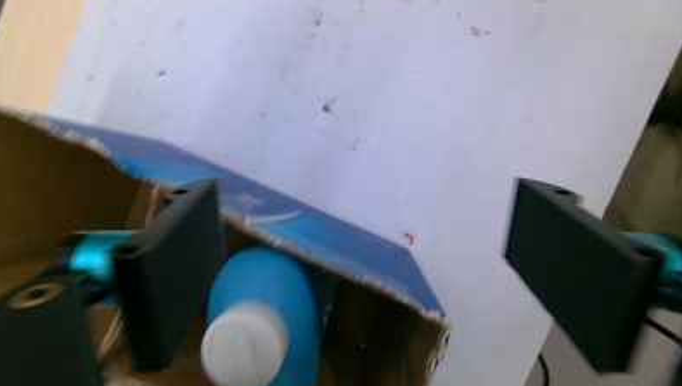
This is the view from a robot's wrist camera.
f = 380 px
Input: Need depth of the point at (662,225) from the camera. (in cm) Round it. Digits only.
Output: 43
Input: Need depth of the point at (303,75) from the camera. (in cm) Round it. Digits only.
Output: 33
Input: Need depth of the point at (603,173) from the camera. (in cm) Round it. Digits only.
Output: 33
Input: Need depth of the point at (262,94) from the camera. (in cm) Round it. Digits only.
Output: 34
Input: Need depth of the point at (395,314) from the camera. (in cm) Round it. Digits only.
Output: 30
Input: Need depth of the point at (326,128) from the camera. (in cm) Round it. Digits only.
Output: 34
